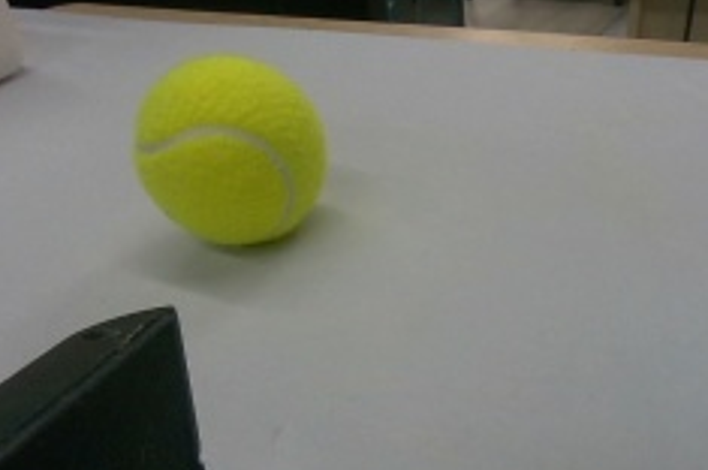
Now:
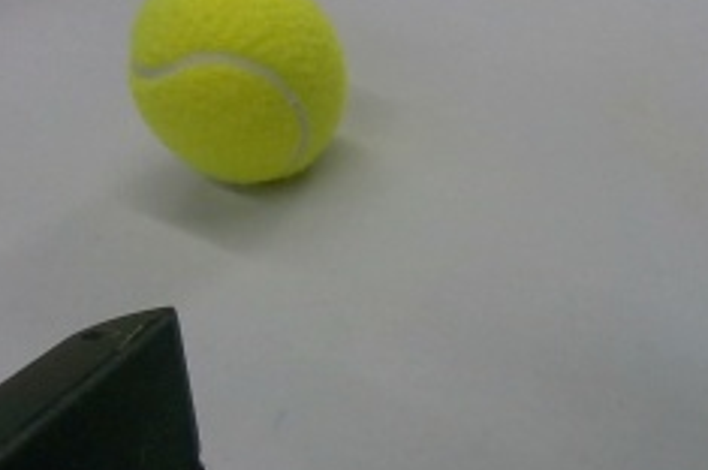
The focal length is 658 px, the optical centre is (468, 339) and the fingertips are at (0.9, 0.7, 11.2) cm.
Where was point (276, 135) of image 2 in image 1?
[265, 195]
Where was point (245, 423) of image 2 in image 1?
[243, 440]
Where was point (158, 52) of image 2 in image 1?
[160, 129]
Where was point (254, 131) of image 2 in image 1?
[246, 192]
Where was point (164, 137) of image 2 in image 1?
[164, 205]
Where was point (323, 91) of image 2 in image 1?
[307, 157]
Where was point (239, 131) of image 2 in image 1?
[232, 192]
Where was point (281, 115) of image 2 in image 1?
[270, 178]
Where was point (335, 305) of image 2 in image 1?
[325, 338]
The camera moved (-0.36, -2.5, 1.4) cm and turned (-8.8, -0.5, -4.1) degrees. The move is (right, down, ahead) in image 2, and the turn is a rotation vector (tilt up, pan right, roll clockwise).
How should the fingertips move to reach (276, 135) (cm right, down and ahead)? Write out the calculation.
Match in image 1: (265, 195)
Lens distortion: small
Corrected for the turn = (265, 195) rotated by (8.8, 0.5, 4.1) degrees = (277, 70)
Disparity in y = 70 − 135 = -65 px
Pixels from centre = 70 − 339 = -269 px
Depth = (focal length × move down − pixels from centre × move ahead) ÷ disparity = (658 × (-2.5) − (-269) × 1.4) ÷ (-65) = (-1645 − (-376.6)) ÷ (-65) = -1268.4 ÷ (-65) = 19.5 cm
Right of the camera = (x − centre x) × depth ÷ focal length = (276 − 468) × 19.5 ÷ 658 = -5.7 cm
Down from the camera = (y − centre y) × depth ÷ focal length = (135 − 339) × 19.5 ÷ 658 = -6.0 cm
Offset = (right, down, depth) − fingertips = (-5.7, -6.0, 19.5) − (0.9, 0.7, 11.2) = (-6.6, -6.7, 8.3) cm
Would the fingertips close on that exact spot? no
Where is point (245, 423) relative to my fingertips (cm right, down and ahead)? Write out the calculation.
Match in image 1: (243, 440)
Lens distortion: small
Corrected for the turn = (243, 440) rotated by (8.8, 0.5, 4.1) degrees = (249, 322)
Disparity in y = 322 − 423 = -101 px
Pixels from centre = 322 − 339 = -17 px
Depth = (focal length × move down − pixels from centre × move ahead) ÷ disparity = (658 × (-2.5) − (-17) × 1.4) ÷ (-101) = (-1645 − (-23.8)) ÷ (-101) = -1621.2 ÷ (-101) = 16.1 cm
Right of the camera = (x − centre x) × depth ÷ focal length = (245 − 468) × 16.1 ÷ 658 = -5.5 cm
Down from the camera = (y − centre y) × depth ÷ focal length = (423 − 339) × 16.1 ÷ 658 = 2.1 cm
Offset = (right, down, depth) − fingertips = (-5.5, 2.1, 16.1) − (0.9, 0.7, 11.2) = (-6.4, 1.4, 4.9) cm
Would the fingertips close on that exact spot? no
